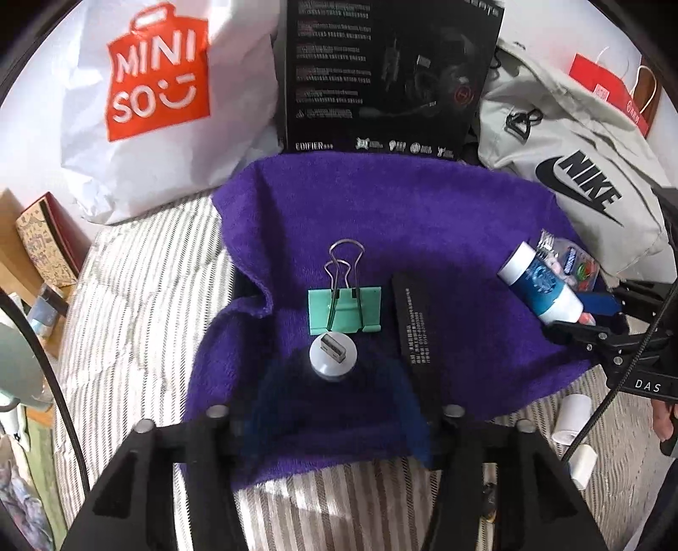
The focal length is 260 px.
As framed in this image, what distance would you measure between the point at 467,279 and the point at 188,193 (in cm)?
25.0

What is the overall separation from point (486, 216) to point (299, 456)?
0.839ft

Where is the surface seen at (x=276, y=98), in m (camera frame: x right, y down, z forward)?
(-0.055, -0.184, 0.190)

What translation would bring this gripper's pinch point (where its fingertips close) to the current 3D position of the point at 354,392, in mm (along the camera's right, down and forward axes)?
(11, 18, 3)

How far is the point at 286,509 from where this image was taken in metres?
0.102

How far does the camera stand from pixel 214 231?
19.5 centimetres

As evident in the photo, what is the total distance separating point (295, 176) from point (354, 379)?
157 millimetres

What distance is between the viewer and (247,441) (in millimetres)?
70

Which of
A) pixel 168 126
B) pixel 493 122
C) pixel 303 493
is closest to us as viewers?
pixel 303 493

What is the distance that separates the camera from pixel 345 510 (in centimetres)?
10.4

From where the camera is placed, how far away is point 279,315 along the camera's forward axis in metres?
0.151

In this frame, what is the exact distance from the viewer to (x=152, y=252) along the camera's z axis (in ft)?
0.596

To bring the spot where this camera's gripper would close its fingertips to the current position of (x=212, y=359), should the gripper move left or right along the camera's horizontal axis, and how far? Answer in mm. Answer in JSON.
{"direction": "left", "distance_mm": 54}

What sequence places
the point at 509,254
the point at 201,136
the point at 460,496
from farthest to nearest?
the point at 509,254
the point at 201,136
the point at 460,496

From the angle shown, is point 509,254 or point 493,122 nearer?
point 509,254

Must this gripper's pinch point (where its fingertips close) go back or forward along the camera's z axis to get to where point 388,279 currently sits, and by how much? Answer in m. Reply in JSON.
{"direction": "forward", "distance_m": 0.042}

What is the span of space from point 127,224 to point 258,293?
0.662 feet

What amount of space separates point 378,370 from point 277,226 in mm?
120

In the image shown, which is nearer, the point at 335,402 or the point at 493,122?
the point at 335,402

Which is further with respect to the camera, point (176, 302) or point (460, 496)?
point (176, 302)

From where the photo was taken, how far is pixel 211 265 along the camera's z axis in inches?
7.01

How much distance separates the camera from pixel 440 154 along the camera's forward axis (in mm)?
264

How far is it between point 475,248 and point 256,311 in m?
0.180

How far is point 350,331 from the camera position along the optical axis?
14.8 cm

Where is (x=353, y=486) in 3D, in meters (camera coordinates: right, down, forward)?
(0.010, 0.103, 0.111)

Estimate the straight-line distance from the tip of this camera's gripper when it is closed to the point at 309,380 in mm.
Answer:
18

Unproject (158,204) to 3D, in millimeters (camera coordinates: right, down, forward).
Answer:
(-169, -86, 196)
